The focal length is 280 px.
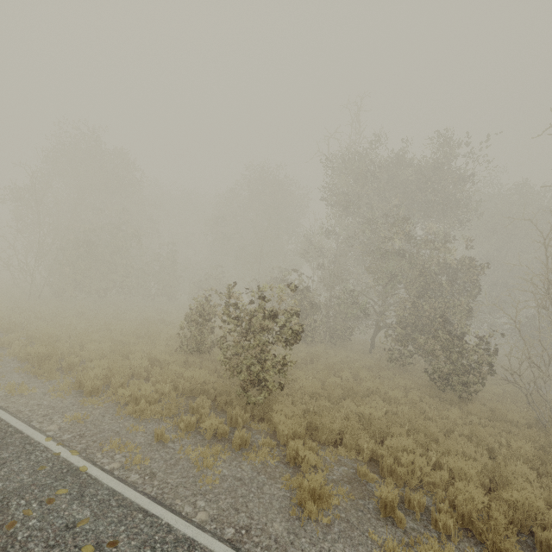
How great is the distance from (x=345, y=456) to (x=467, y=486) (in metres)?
2.36

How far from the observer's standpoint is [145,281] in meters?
25.0

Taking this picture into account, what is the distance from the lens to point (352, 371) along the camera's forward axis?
1307cm

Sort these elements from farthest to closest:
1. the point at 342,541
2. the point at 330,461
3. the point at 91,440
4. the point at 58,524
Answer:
1. the point at 330,461
2. the point at 91,440
3. the point at 342,541
4. the point at 58,524

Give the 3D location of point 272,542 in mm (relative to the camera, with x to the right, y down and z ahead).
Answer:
(-57, 3924, 4070)

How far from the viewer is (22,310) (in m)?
15.5

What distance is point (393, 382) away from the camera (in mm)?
12195

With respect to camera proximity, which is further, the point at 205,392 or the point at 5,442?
the point at 205,392

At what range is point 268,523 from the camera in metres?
4.40

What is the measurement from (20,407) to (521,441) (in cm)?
1357

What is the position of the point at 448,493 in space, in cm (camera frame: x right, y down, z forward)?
(336, 425, 539)

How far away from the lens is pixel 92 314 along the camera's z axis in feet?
57.1

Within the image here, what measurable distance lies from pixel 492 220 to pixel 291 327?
26.0m

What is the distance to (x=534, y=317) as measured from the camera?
2130 centimetres

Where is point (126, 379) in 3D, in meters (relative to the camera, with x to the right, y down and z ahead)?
(-4.40, 3.03, 8.12)

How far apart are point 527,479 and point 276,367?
6.88 m

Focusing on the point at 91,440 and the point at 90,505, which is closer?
the point at 90,505

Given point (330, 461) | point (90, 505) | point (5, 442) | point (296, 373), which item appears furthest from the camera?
point (296, 373)

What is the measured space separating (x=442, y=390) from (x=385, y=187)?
483 inches

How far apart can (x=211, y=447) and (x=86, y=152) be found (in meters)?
27.9

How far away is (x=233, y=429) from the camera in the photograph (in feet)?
22.8

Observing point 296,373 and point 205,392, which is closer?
point 205,392

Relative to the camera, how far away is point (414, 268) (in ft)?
50.7
